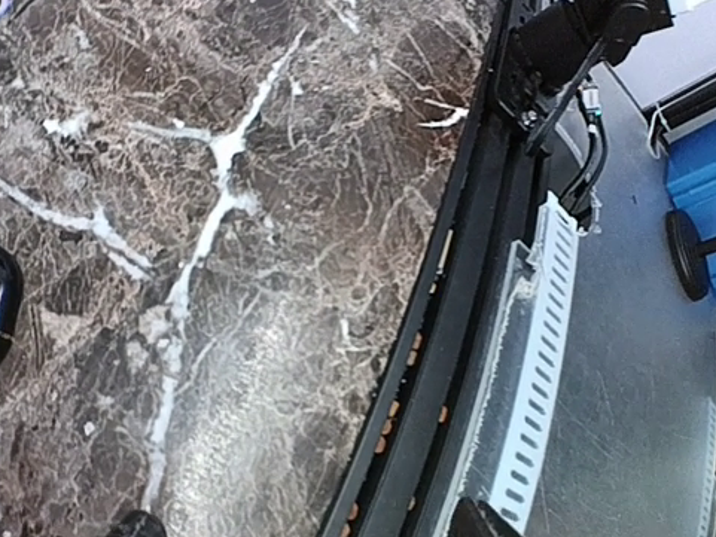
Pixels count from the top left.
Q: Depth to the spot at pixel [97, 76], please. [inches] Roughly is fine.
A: around 7in
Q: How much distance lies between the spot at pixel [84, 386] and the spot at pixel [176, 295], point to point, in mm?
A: around 48mm
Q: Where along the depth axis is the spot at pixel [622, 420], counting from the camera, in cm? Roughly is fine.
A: around 34cm
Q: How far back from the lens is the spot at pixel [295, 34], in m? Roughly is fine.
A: around 0.26m
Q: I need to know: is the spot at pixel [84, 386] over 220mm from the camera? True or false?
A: false
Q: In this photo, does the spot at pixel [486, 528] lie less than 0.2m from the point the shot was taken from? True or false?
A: true
